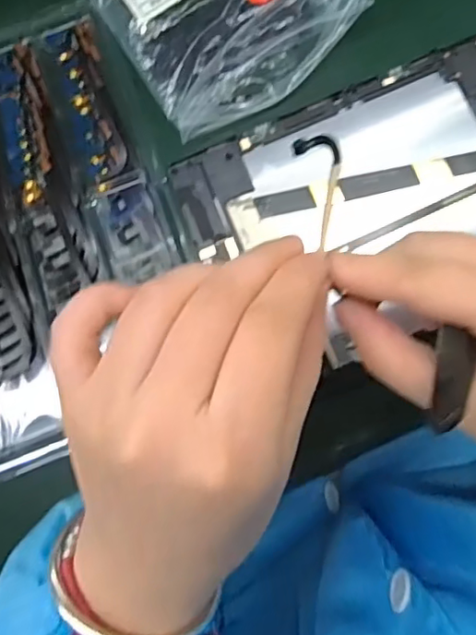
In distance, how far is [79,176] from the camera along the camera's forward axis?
0.347 metres

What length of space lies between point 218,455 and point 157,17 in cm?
29.7

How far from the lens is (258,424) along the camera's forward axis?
0.157 m

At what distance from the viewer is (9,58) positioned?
0.356 m

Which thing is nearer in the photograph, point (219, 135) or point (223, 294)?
point (223, 294)

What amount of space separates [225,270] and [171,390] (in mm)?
37

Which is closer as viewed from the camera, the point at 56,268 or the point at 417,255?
the point at 417,255

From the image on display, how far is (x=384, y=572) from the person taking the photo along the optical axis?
1.145ft

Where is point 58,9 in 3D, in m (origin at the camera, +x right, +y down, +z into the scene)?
(-0.124, -0.210, 0.354)

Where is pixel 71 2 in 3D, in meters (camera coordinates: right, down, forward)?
(-0.115, -0.216, 0.355)

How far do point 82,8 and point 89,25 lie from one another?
0.013 meters

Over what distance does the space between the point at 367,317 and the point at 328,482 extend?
11.00 inches

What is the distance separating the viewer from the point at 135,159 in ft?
1.142

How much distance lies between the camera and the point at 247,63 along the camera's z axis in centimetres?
30.4

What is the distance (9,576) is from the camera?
232 millimetres

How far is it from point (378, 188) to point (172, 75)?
153mm

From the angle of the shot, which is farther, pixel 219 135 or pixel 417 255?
pixel 219 135

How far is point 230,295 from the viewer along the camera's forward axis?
0.551 ft

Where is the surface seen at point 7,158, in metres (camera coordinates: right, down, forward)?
(-0.145, -0.103, 0.351)

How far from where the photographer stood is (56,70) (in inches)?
13.91

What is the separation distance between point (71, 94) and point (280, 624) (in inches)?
14.62
